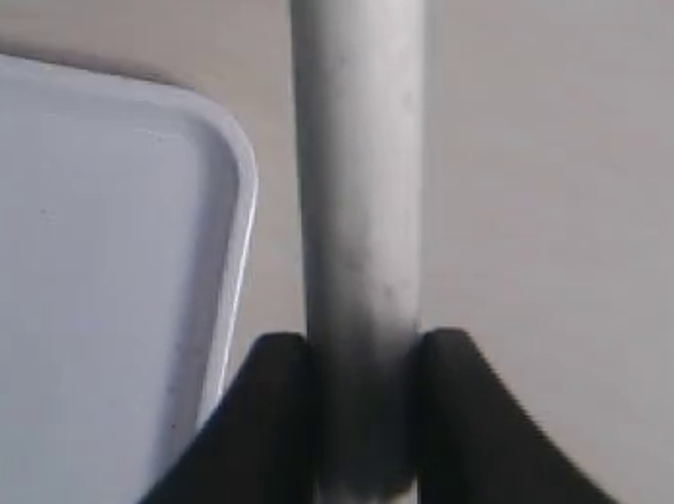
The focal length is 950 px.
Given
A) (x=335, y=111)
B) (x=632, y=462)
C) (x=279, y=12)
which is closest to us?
(x=335, y=111)

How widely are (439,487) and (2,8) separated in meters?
0.264

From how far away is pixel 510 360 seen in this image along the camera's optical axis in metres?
0.330

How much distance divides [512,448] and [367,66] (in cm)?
3.9

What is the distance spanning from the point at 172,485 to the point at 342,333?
2.8 centimetres

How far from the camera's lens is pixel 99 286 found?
1.069 feet

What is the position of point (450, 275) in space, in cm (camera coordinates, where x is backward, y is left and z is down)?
(-32.4, -3.9, 0.8)

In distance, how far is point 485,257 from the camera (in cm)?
32.3

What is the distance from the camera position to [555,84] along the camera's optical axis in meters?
0.312

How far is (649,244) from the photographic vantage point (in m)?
0.321

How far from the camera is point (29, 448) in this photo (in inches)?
13.24

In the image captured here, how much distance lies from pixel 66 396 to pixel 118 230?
2.34 inches

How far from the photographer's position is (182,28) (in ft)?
1.020

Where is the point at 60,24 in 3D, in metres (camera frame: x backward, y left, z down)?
(-0.311, 0.092, -0.075)

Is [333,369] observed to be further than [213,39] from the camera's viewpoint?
No

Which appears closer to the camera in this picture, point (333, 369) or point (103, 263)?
point (333, 369)

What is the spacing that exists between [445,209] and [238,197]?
0.069 metres

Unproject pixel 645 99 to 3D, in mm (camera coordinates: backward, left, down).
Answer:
(-313, -103, -51)

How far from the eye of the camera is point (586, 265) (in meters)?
0.323

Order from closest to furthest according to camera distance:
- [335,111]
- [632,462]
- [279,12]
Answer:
1. [335,111]
2. [279,12]
3. [632,462]

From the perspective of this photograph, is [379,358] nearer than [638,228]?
Yes

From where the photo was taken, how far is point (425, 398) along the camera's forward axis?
4.12 inches

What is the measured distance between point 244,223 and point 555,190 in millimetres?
105
